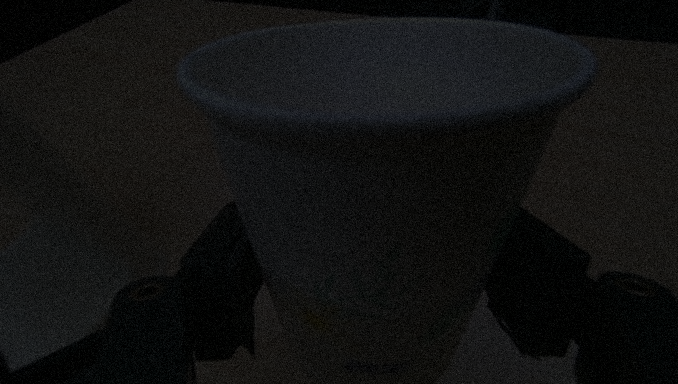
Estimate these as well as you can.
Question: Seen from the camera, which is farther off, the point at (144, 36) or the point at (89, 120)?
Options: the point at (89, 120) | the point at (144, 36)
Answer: the point at (144, 36)

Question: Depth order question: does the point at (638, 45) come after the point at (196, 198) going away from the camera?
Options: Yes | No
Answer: Yes

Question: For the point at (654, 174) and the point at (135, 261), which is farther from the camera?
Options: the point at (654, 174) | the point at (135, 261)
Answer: the point at (654, 174)

